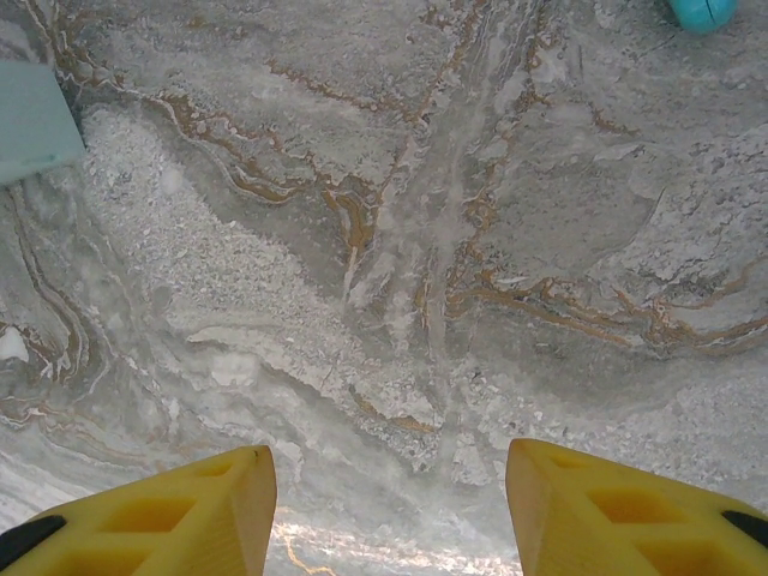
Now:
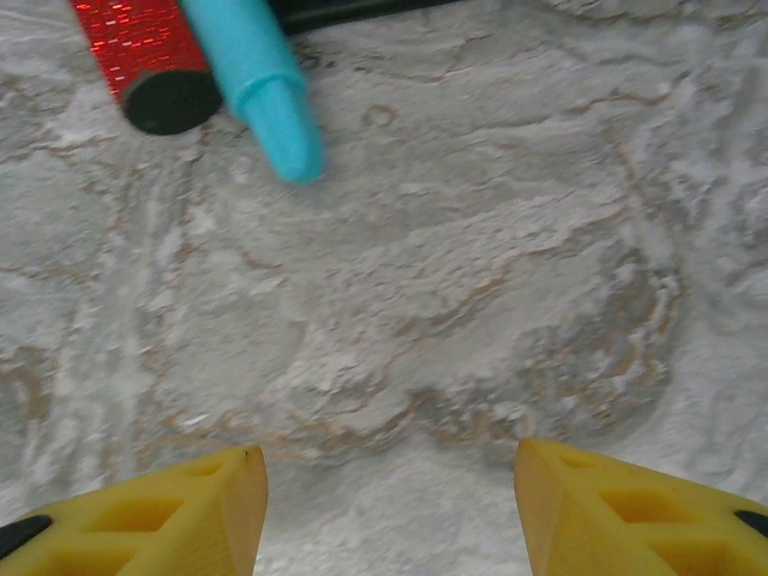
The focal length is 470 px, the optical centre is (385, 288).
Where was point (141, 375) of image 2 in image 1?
[462, 224]
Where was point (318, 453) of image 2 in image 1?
[641, 341]
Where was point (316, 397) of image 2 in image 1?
[652, 284]
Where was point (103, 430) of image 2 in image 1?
[419, 270]
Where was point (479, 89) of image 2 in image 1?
out of view
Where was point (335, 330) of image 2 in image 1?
[690, 216]
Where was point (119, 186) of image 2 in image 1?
[462, 18]
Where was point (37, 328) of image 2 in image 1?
[365, 160]
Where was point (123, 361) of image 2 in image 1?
[445, 207]
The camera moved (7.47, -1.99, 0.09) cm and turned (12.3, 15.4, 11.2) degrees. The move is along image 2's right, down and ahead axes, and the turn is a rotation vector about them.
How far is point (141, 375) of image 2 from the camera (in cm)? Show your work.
Match in image 1: (462, 224)
Lens distortion: small
Without the rotation = (462, 224) rotated by (-12.3, -15.4, -11.2) degrees = (331, 324)
Disparity in x = 331 - 141 = 190 px
Pixels from centre = 331 - 385 = -54 px
Depth = (focal length * move right - pixels from centre * move ahead) / disparity = (470 * 7.47 - (-54) * 0.09) / 190 = (3510.9 - (-4.86)) / 190 = 3515.76 / 190 = 18.5 cm
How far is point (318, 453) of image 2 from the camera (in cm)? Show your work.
Match in image 1: (641, 341)
Lens distortion: small
Without the rotation = (641, 341) rotated by (-12.3, -15.4, -11.2) degrees = (516, 399)
Disparity in x = 516 - 318 = 198 px
Pixels from centre = 516 - 385 = 131 px
Depth = (focal length * move right - pixels from centre * move ahead) / disparity = (470 * 7.47 - 131 * 0.09) / 198 = (3510.9 - 11.79) / 198 = 3499.11 / 198 = 17.7 cm
